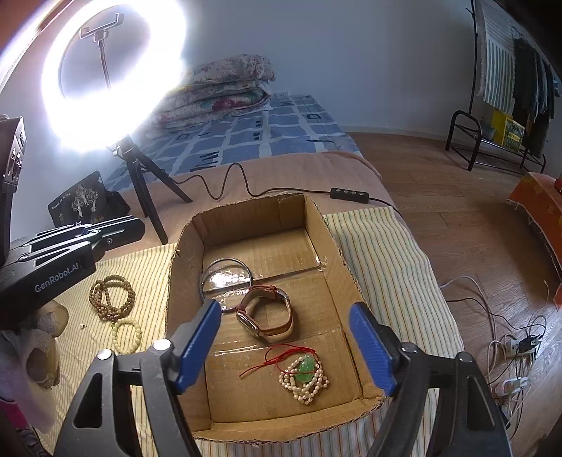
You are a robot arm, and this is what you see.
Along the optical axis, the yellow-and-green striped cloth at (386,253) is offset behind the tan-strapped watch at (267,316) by 4.4 centimeters.
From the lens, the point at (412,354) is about 6.6 centimeters away.
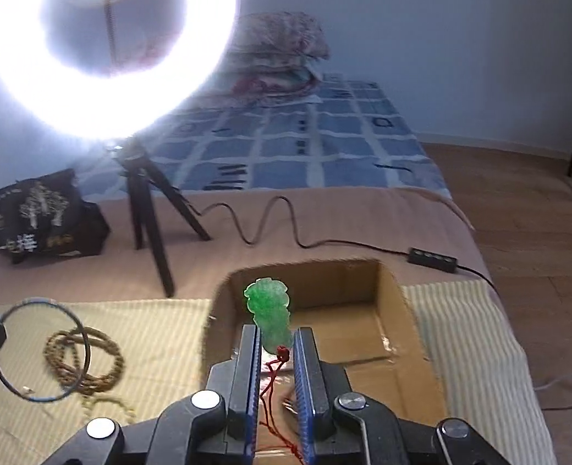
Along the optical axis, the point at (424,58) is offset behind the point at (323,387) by 128.6 centimeters.
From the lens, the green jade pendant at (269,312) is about 12.7 centimeters away.
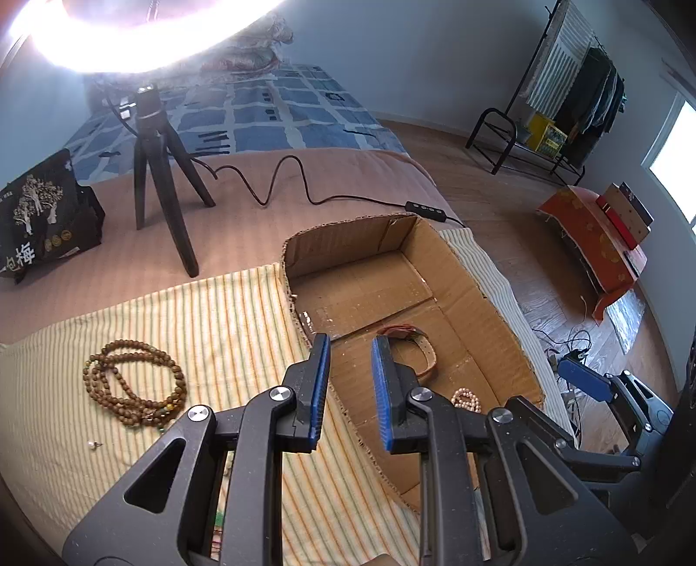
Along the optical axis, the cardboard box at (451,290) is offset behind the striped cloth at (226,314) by 4.1 centimeters.
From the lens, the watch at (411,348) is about 26.3 centimeters away.
